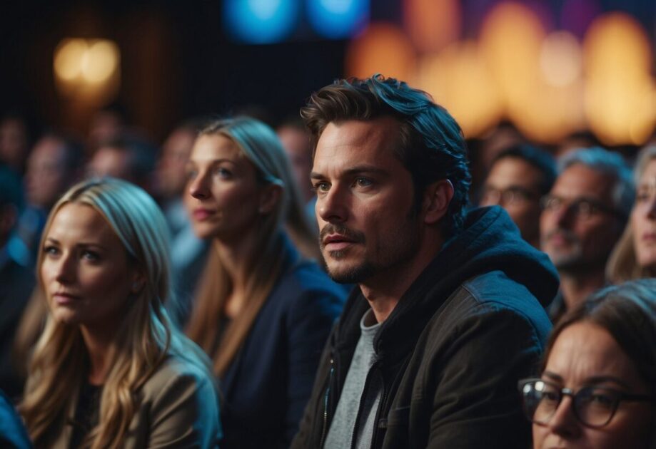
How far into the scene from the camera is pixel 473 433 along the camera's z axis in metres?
4.05

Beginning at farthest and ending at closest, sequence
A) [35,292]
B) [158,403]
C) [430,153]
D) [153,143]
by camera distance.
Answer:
[153,143] → [35,292] → [158,403] → [430,153]

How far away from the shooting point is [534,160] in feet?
29.3

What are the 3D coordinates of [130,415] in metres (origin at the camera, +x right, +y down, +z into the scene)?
(-0.60, 0.58, 5.82)

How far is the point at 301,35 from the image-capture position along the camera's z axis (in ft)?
72.1

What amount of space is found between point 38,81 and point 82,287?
666 inches

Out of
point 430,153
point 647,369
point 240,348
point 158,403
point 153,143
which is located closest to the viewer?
point 647,369

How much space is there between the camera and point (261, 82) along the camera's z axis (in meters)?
21.9

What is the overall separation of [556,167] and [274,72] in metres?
12.9

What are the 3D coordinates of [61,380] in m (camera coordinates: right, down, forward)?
(-0.90, 0.53, 6.44)

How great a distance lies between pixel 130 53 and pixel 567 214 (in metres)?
15.4

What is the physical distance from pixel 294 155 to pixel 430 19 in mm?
11605

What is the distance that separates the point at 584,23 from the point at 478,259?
1657 centimetres

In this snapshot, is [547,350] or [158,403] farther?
[158,403]

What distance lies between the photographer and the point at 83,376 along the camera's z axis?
648 cm

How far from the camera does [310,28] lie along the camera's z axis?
22.0 m

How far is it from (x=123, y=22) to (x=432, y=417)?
19.2 m

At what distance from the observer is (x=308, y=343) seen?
6.68 metres

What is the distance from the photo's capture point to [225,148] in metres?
7.36

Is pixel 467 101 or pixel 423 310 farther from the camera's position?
pixel 467 101

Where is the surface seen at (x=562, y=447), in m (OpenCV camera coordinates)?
(0.43, 0.41, 3.51)

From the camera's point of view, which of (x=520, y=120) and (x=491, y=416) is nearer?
(x=491, y=416)

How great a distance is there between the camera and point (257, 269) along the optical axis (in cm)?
737
